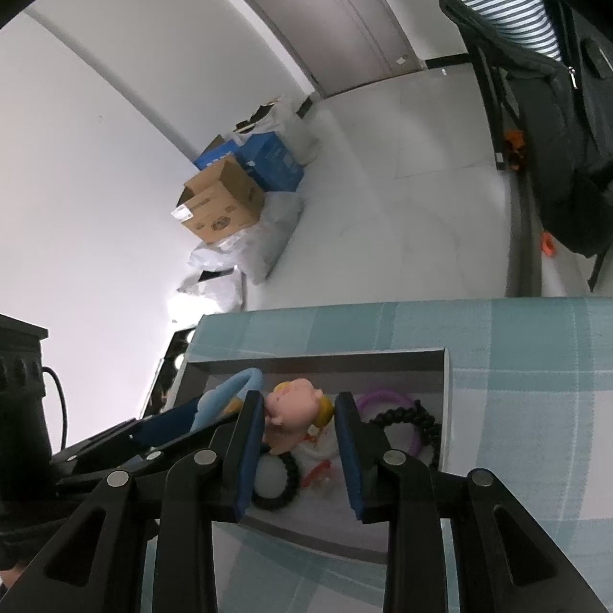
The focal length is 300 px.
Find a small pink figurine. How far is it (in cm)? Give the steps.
Position in the image: (295, 407)
Edges: (274, 389), (306, 435)
Apparent size = √((306 - 274)² + (435 - 389)²) = 56 px
Actual size ≈ 2.2 cm
Distance from the camera = focal length × actual size / apparent size = 300 × 2.2 / 56 = 11.8 cm
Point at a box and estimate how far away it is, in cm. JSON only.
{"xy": [220, 201], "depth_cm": 92.2}
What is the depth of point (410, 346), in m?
0.19
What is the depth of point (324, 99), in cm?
182.7
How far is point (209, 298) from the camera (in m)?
0.99
